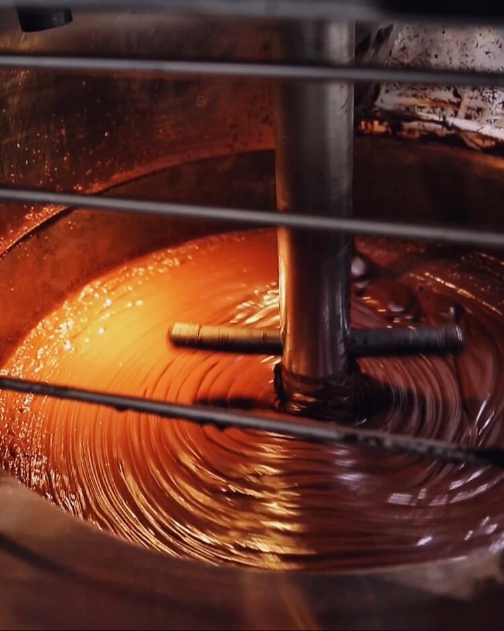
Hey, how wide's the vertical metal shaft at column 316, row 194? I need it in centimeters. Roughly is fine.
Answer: 6 centimeters
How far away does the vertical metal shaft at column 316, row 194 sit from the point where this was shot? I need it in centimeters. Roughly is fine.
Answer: 84 centimeters
